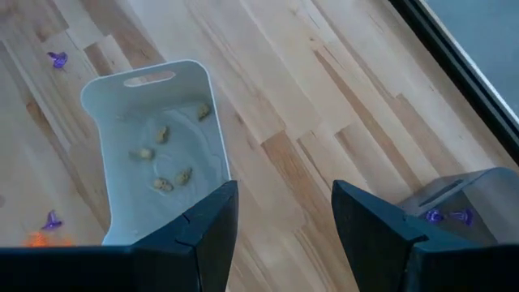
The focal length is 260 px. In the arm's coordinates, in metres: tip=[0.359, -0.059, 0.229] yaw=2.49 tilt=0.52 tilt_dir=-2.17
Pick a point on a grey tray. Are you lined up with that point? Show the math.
Grey tray: pixel (122, 105)
Where the gripper would land: (277, 189)
Error right in the picture ~ -0.193 m
Error up in the picture ~ 0.100 m
Picture right, in the arm's axes = (cos(yaw), sin(yaw)) = (cos(2.49), sin(2.49)) = (-0.795, 0.606)
Picture up, in the arm's axes = (-sin(yaw), cos(yaw)) = (-0.606, -0.795)
Move = error right * picture right + error up * picture up = -0.193 * (-0.795, 0.606) + 0.100 * (-0.606, -0.795) = (0.093, -0.196) m
Target = tip + move = (0.359, -0.059) + (0.093, -0.196) = (0.452, -0.255) m
Length of the move = sqrt(0.093**2 + (-0.196)**2) = 0.217 m
Lined up (within 0.02 m)? 0.217 >= 0.02, so no
